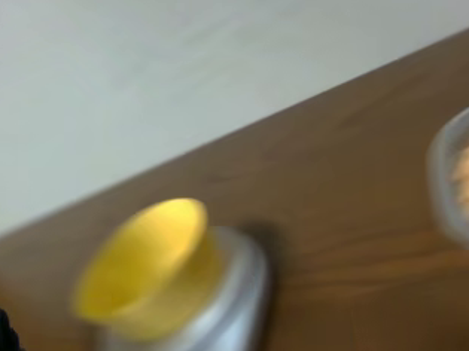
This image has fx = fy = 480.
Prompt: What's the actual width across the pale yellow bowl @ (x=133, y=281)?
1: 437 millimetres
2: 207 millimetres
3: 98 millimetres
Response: 3

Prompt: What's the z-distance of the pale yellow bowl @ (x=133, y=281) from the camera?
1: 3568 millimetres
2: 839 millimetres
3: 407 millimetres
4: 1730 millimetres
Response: 3

